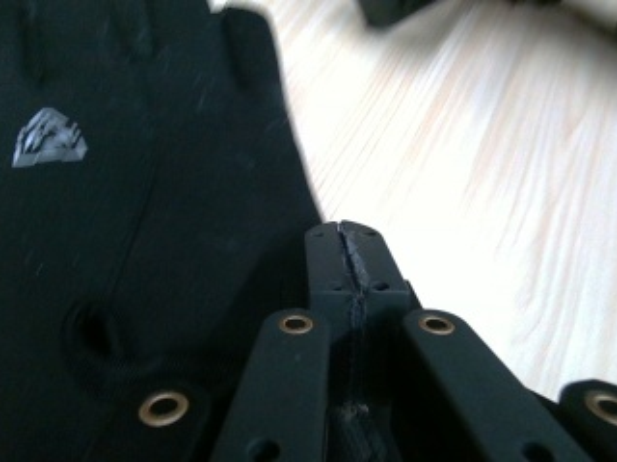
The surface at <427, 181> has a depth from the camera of 7 in.
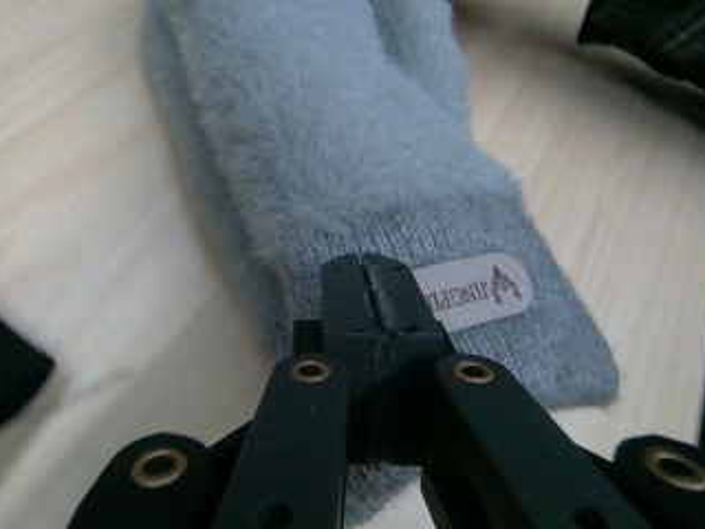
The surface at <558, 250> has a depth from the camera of 9 in.
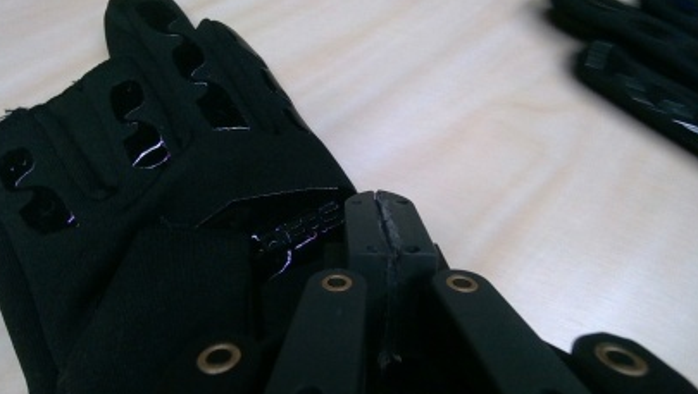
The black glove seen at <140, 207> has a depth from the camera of 4 in.
